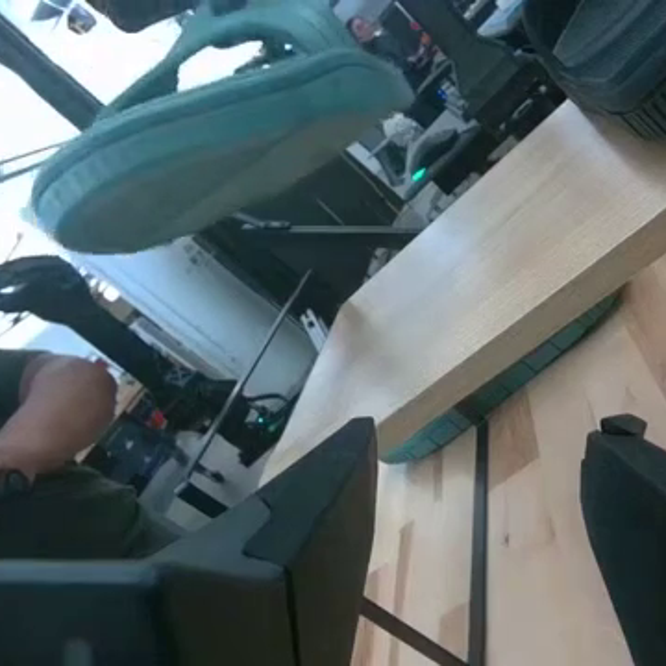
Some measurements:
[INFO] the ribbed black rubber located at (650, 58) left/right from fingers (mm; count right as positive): 65
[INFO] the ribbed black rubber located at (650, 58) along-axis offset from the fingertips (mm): 118
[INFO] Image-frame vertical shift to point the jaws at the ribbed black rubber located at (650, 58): up
